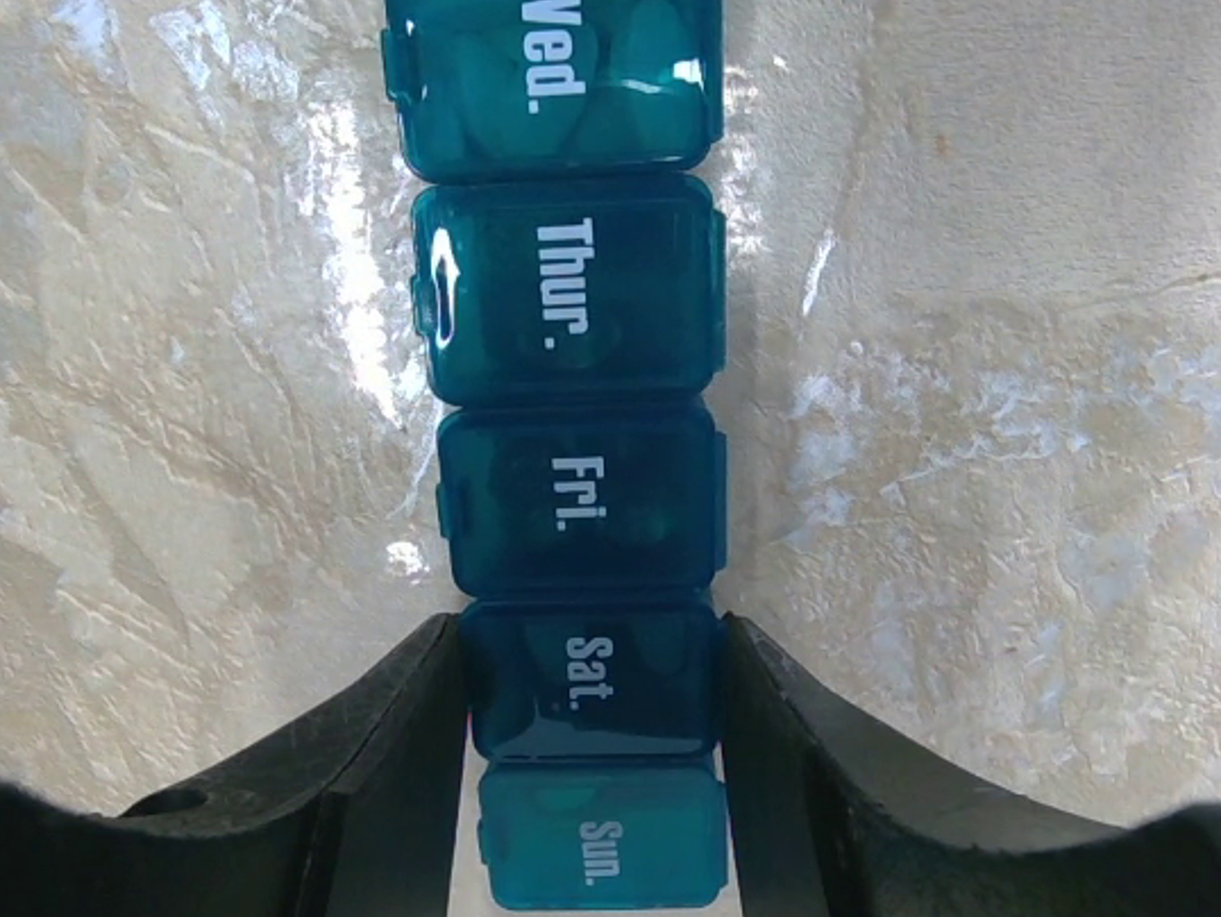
The estimated length of the organiser @ (577,287) is 4 cm.
The true width of the organiser @ (577,287) is 3 cm.
Seen from the camera, the organiser @ (577,287) lies at a depth of 12 cm.
